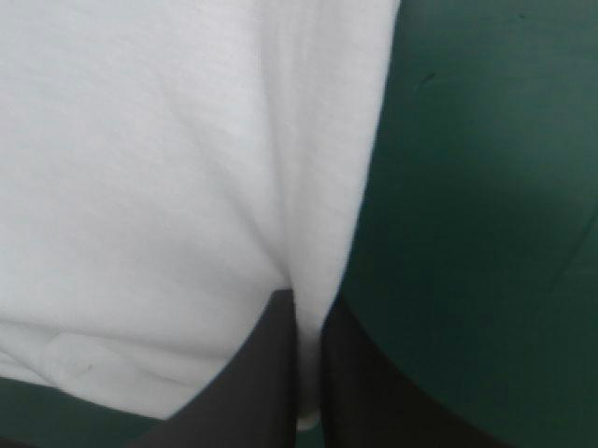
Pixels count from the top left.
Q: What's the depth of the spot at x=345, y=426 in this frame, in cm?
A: 6.4 cm
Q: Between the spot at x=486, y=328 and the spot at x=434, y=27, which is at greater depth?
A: the spot at x=486, y=328
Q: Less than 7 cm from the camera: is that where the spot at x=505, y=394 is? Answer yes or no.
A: no
